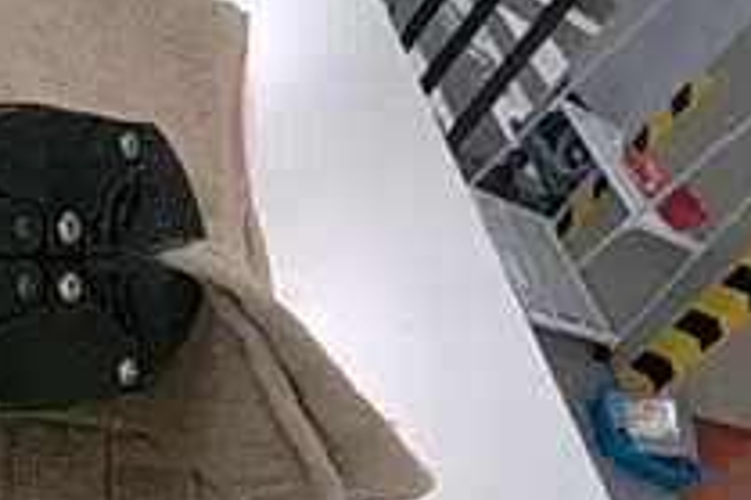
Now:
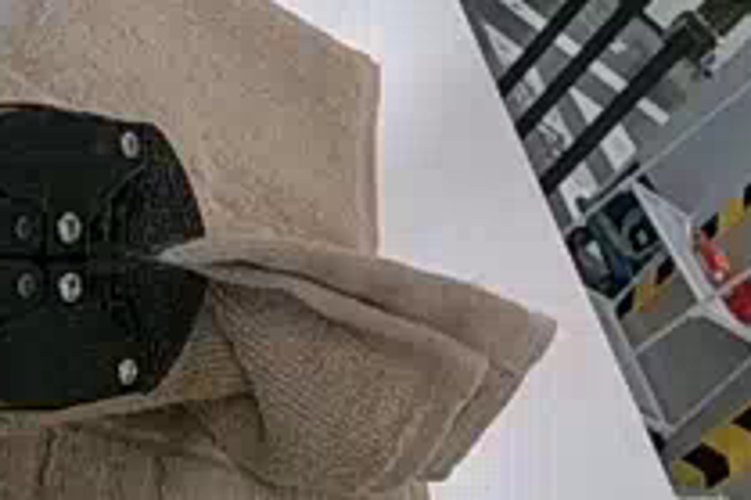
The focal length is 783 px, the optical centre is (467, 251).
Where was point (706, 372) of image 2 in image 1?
[645, 281]
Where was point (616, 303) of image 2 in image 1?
[555, 222]
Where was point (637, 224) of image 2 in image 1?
[571, 142]
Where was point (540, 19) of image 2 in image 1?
out of view
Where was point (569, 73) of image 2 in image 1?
out of view
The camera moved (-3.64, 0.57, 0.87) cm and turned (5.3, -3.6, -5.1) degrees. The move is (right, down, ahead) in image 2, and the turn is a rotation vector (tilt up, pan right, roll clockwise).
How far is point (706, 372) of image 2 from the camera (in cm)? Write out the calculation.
Match in image 1: (645, 281)
Lens distortion: small
With the camera's turn undone = (645, 281) rotated by (-5.3, 3.6, 5.1) degrees = (693, 373)
Shift in x = 693 − 706 = -13 px
Pixels from centre = 693 − 467 = 226 px
Depth = (focal length × move right − pixels from centre × move ahead) / shift = (783 × (-3.64) − 226 × 0.87) / (-13) = (-2850.12 − 196.62) / (-13) = -3046.74 / (-13) = 234.4 cm
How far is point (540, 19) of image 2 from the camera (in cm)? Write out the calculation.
Match in image 1: out of view, so can't triangulate
Depth by eye ≈ 639.7 cm
